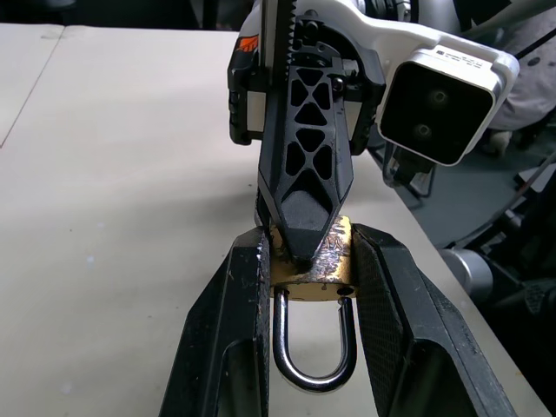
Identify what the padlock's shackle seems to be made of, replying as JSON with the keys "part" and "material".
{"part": "shackle", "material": "metal"}

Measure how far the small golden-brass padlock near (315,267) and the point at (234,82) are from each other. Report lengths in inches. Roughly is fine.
3

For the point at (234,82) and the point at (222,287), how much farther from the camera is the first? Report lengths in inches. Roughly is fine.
2

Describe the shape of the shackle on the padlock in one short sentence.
The shackle is U-shaped.

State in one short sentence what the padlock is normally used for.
It is used to lock things such as doors, lockers or gates.

